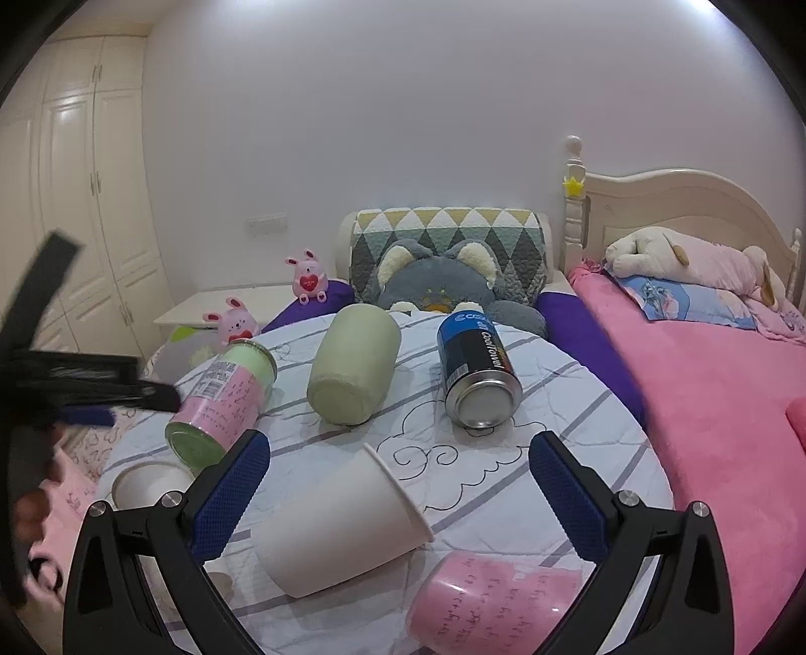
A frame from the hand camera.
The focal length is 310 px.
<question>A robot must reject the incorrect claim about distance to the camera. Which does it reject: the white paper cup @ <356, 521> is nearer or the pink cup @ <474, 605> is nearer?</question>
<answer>the white paper cup is nearer</answer>
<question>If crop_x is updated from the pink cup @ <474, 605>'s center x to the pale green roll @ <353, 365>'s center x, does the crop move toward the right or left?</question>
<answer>left</answer>
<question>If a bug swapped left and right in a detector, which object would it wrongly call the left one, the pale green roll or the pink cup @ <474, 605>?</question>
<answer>the pink cup</answer>
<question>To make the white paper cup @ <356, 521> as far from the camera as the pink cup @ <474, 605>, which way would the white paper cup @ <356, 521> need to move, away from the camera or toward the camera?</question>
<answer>toward the camera</answer>
